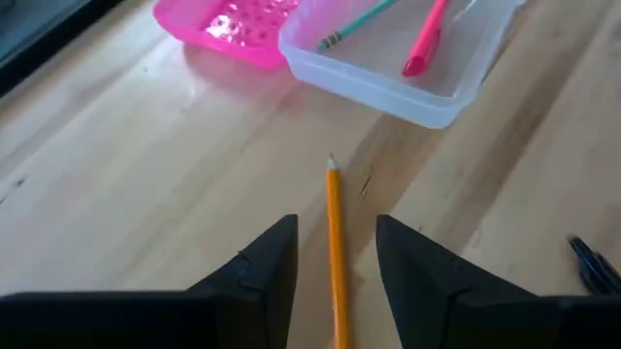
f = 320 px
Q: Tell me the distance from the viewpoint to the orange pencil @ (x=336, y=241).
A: I'd estimate 188 mm.
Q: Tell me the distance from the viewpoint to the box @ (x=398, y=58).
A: I'd estimate 245 mm.
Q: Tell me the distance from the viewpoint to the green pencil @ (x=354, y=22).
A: I'd estimate 261 mm.
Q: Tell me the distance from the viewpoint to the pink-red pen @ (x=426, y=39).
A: I'd estimate 236 mm.
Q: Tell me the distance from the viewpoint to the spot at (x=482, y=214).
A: I'd estimate 183 mm.
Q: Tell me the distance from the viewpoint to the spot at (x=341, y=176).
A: I'd estimate 210 mm.
